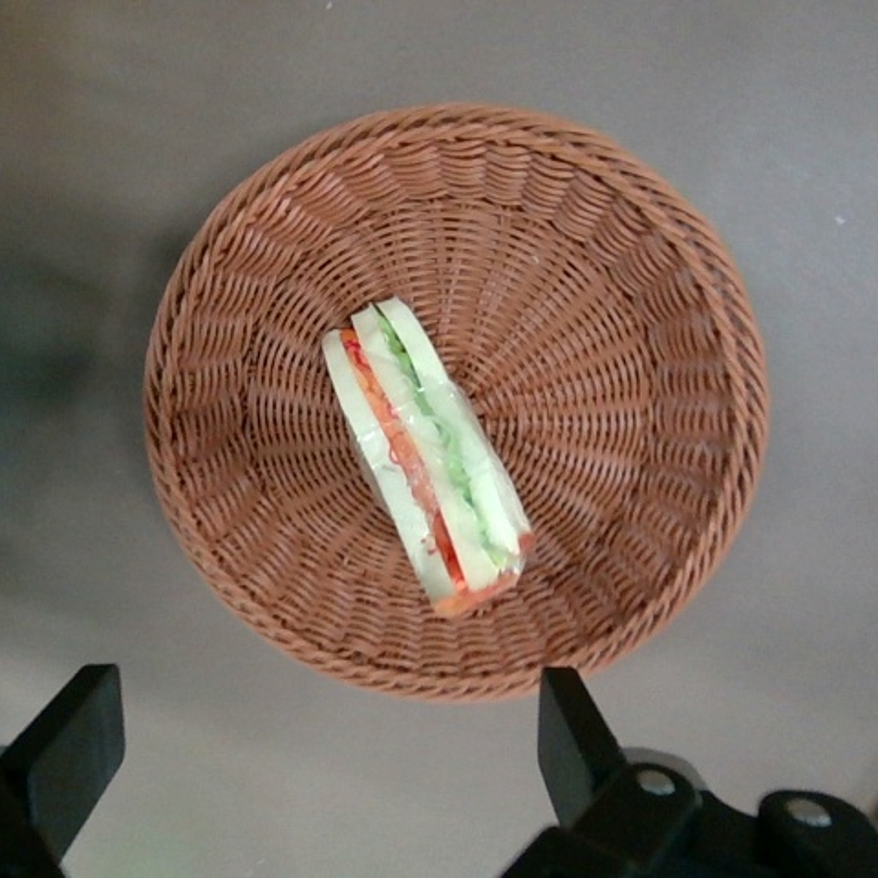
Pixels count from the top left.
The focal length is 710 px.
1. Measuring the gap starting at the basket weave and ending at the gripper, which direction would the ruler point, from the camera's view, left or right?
left
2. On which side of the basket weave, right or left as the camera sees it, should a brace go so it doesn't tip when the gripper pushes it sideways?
right
